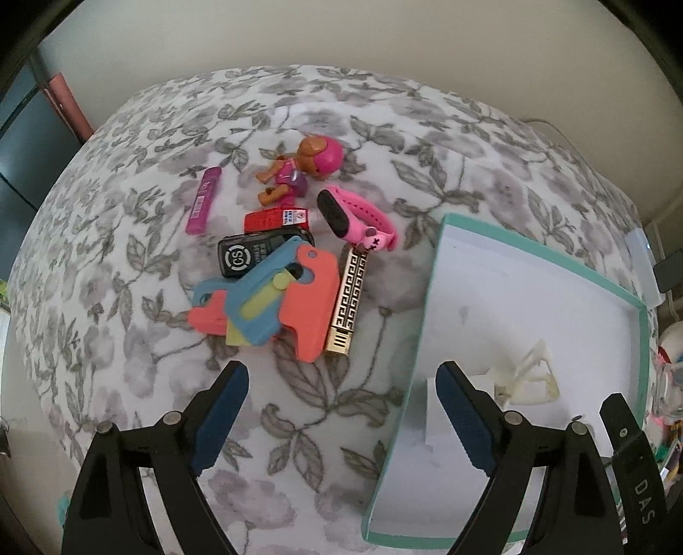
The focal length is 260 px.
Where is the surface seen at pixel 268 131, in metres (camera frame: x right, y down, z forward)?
(-0.080, -0.182, 0.247)

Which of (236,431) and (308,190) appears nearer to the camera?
(236,431)

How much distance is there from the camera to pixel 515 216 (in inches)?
8.30

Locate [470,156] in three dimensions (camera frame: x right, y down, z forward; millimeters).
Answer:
(144, -151, 236)

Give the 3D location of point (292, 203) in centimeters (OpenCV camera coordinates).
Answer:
(-4.1, -7.6, 21.0)

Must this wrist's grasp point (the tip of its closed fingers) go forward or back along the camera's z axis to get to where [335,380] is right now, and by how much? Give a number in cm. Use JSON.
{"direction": "forward", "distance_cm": 4.1}

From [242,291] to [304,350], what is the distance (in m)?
0.052

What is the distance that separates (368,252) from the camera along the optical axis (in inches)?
7.24

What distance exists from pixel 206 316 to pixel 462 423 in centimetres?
16.8

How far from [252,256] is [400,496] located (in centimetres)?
19.7

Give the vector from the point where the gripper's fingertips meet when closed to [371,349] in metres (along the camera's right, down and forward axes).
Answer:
(0.022, 0.004, 0.047)

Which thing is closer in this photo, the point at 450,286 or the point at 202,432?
the point at 202,432

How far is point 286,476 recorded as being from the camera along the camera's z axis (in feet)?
0.486

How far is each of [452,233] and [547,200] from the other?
6.41 inches

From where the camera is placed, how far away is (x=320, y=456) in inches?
6.04

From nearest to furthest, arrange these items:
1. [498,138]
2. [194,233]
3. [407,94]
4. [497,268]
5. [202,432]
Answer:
[202,432] < [497,268] < [194,233] < [498,138] < [407,94]

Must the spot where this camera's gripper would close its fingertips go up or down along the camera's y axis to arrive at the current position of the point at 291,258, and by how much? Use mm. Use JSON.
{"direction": "up", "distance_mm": 57}

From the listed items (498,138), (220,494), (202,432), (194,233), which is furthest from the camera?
(498,138)

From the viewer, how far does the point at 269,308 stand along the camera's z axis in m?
0.152

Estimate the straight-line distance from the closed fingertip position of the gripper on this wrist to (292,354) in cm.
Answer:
5.9

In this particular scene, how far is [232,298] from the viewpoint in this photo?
0.492 ft

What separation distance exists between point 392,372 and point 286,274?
0.096 meters

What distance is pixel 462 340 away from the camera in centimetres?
17.3

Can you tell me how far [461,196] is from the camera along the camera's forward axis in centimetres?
21.9

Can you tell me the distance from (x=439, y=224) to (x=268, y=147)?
0.196 meters

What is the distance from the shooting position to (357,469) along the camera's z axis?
14.9cm
